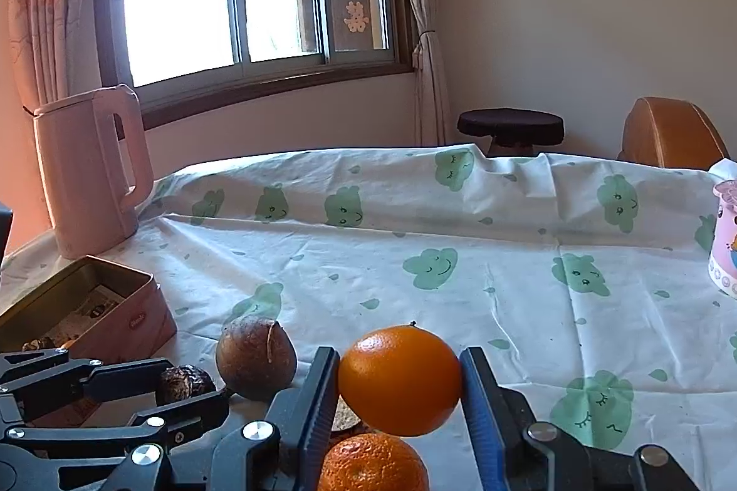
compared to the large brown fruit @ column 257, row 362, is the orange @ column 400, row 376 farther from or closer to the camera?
Closer.
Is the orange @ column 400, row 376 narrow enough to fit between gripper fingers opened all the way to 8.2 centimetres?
Yep.
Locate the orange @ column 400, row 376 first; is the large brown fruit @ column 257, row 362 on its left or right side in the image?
Left.
